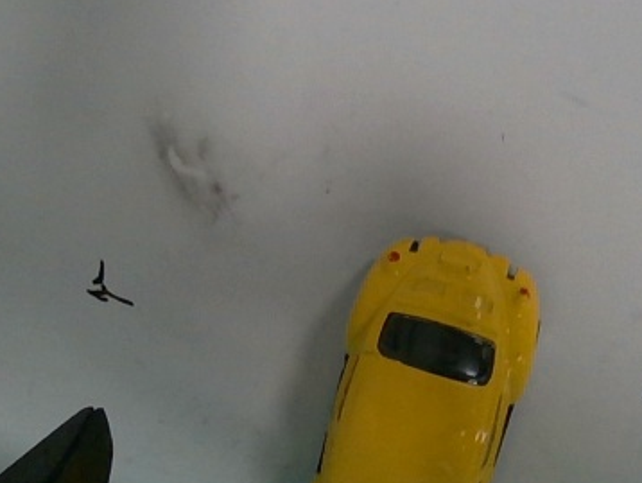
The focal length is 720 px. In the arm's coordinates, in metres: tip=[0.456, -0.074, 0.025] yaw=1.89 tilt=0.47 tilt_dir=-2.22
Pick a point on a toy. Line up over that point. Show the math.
Toy: pixel (443, 318)
Where the gripper would land: (438, 317)
Error right in the image ~ 0.002 m
Error up in the image ~ -0.001 m
Image right, in the arm's axes = (cos(yaw), sin(yaw)) = (cos(1.89), sin(1.89)) = (-0.314, 0.949)
Image up, in the arm's axes = (-sin(yaw), cos(yaw)) = (-0.949, -0.314)
Move = error right * image right + error up * image up = 0.002 * (-0.314, 0.949) + (-0.001) * (-0.949, -0.314) = (0.000, 0.002) m
New position = tip + move = (0.456, -0.074) + (0.000, 0.002) = (0.456, -0.072) m
Length of the move = sqrt(0.000**2 + 0.002**2) = 0.002 m
Already lined up (within 0.02 m)? 0.002 < 0.02, so yes
